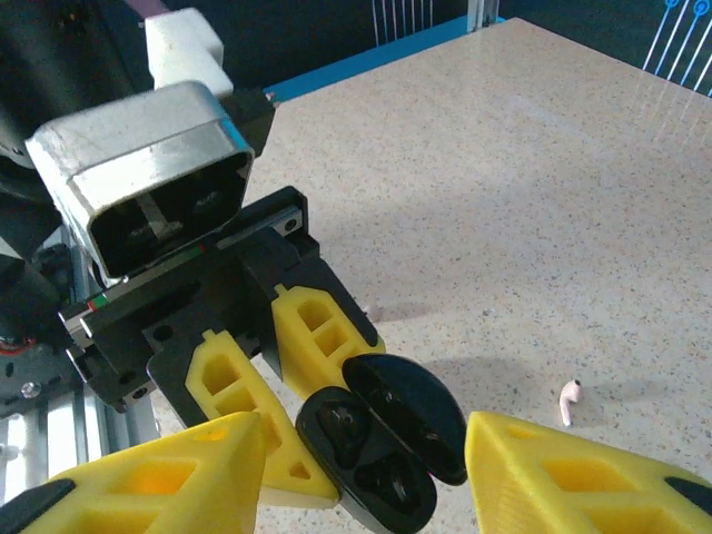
depth at the spot at pixel (176, 122) - 10 centimeters
depth offset the spot at pixel (567, 391) relative to the spot at pixel (234, 288) - 15 centimeters
depth at the spot at pixel (544, 235) - 42 centimeters
farther target (the spot at pixel (583, 220), the spot at pixel (571, 307)) - the spot at pixel (583, 220)
depth to the spot at pixel (565, 409) - 31 centimeters
Euclidean distance the spot at pixel (583, 220) to the spot at pixel (176, 122) - 42 centimeters
